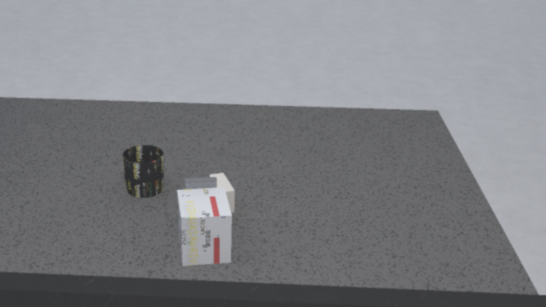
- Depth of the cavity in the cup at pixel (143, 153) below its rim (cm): 6
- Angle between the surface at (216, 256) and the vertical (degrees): 0
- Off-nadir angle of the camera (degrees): 63
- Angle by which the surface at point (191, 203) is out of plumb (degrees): 90
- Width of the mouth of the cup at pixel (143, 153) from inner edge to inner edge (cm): 6
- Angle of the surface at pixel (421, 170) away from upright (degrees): 90
